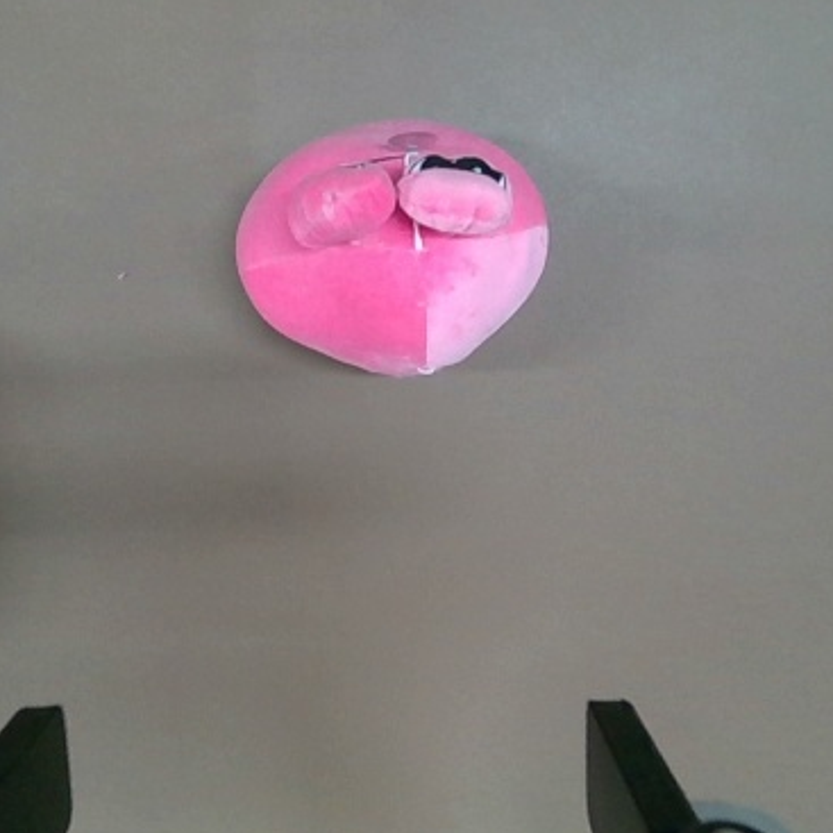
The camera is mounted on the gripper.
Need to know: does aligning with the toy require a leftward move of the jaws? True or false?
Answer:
false
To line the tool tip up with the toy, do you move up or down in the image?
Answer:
Up, in the image.
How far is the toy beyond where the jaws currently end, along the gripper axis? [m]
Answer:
It's 0.308m.
